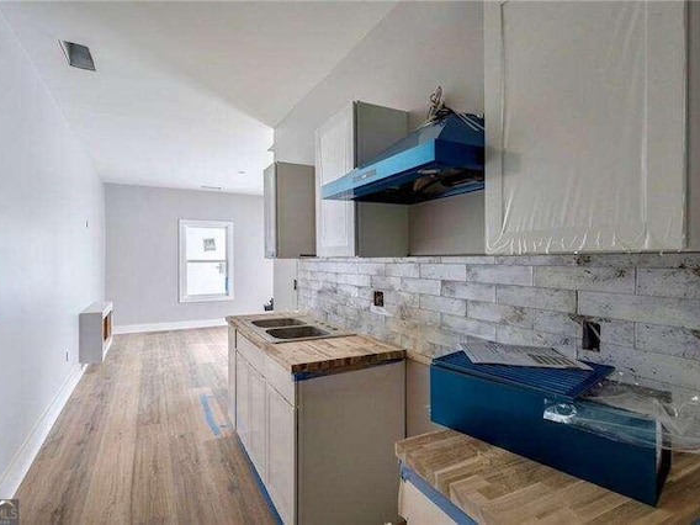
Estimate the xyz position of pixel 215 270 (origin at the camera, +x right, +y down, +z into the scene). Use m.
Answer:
(-2.92, 0.17, 7.85)

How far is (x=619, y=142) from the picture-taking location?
0.87 meters

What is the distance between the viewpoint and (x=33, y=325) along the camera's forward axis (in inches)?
105

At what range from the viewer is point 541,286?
139cm

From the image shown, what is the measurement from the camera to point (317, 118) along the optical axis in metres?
3.06

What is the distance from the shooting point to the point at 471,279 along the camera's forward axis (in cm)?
168

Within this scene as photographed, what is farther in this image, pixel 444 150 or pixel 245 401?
pixel 245 401

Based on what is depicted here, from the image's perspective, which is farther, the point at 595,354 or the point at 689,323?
the point at 595,354

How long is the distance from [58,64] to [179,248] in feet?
16.3

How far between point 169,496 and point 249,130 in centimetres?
347

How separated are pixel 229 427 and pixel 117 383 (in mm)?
1966

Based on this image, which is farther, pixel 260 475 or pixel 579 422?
pixel 260 475

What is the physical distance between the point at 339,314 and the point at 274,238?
75cm

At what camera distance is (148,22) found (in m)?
2.21

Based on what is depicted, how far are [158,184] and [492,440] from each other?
7.44 metres

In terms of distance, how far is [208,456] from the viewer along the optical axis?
2.75 metres

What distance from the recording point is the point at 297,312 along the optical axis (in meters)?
3.37

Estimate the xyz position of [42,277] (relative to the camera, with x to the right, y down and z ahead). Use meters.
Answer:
(-2.49, 0.12, 2.89)

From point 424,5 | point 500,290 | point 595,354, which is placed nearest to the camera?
point 595,354

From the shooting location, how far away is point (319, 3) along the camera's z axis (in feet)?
6.84

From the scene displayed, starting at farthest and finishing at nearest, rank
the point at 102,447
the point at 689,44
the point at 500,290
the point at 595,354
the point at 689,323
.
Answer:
the point at 102,447
the point at 500,290
the point at 595,354
the point at 689,323
the point at 689,44

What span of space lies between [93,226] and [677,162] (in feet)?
21.6

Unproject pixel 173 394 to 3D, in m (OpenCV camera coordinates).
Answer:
(-1.93, 1.44, 3.96)
